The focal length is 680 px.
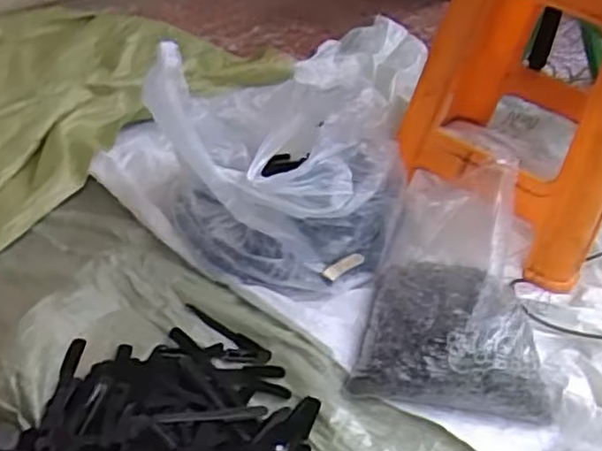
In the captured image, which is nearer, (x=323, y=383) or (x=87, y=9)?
(x=323, y=383)

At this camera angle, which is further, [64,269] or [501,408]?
[64,269]

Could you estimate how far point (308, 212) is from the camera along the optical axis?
886 mm

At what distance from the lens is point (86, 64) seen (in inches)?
49.32

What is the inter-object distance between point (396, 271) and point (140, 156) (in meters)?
0.461

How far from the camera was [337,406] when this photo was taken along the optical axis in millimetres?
819

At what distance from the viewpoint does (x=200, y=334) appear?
87.3cm

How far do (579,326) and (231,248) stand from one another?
1.617 ft

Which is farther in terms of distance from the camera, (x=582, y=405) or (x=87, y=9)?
(x=87, y=9)

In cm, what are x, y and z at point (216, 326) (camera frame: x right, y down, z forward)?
(-11.1, 13.2, 88.8)

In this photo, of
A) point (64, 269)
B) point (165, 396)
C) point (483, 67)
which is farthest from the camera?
point (483, 67)

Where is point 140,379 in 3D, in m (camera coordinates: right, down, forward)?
(-0.185, 0.178, 0.784)

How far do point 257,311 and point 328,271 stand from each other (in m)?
0.112

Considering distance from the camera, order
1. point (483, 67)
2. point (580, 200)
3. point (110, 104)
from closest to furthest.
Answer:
point (580, 200) < point (110, 104) < point (483, 67)

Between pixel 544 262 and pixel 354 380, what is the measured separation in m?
0.392

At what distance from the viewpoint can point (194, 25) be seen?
56.27 inches

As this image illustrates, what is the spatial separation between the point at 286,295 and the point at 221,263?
0.331ft

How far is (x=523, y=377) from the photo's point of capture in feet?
2.753

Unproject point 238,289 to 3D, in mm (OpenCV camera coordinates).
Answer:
(-86, 88, 933)

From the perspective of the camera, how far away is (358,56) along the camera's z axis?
1.408 metres

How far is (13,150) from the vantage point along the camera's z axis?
3.503 ft

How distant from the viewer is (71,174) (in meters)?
1.034

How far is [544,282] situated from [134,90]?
752 millimetres
